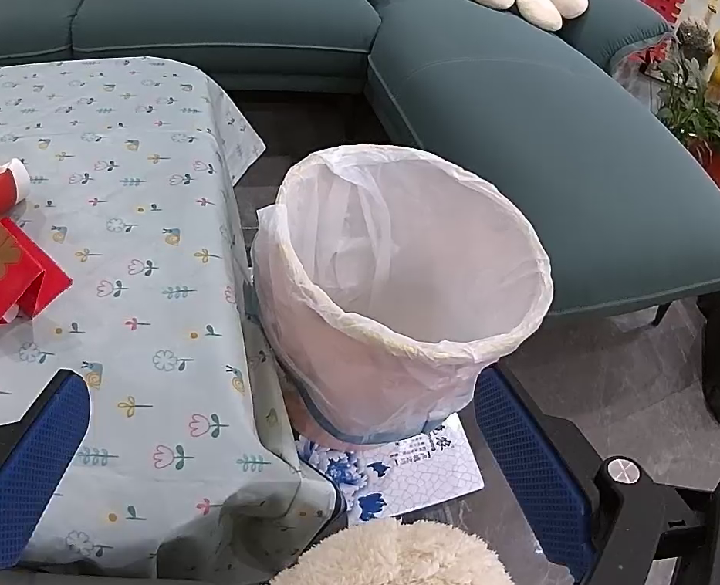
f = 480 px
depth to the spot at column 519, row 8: 1.181 m
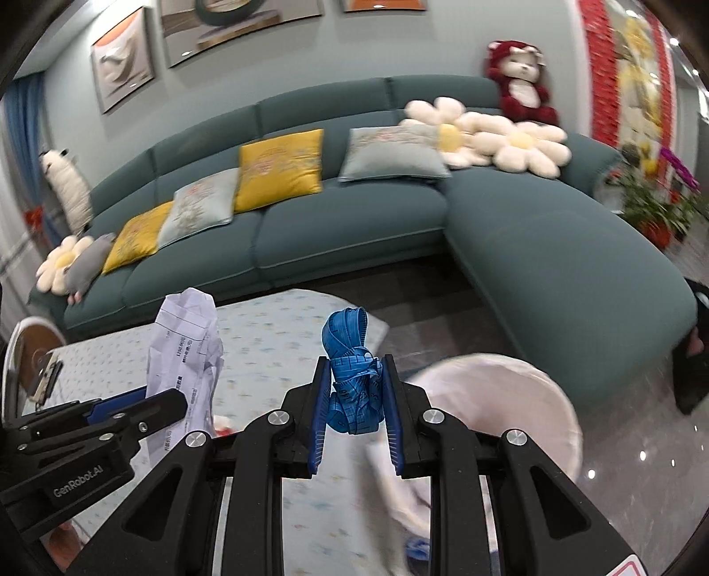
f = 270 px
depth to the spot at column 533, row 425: 0.308 m
